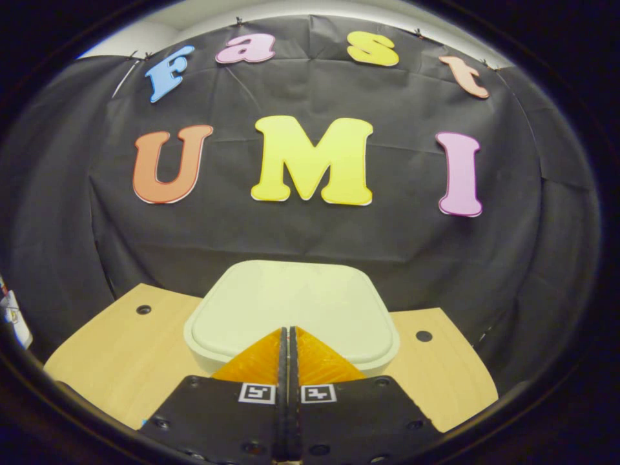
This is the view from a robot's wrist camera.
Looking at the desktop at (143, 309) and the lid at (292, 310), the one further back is the desktop.
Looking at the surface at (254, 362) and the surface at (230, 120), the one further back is the surface at (230, 120).
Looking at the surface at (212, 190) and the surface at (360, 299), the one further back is the surface at (212, 190).
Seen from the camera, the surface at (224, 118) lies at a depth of 517 millimeters.
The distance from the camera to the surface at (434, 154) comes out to 486 millimeters.
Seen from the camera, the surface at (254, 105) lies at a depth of 511 millimeters.
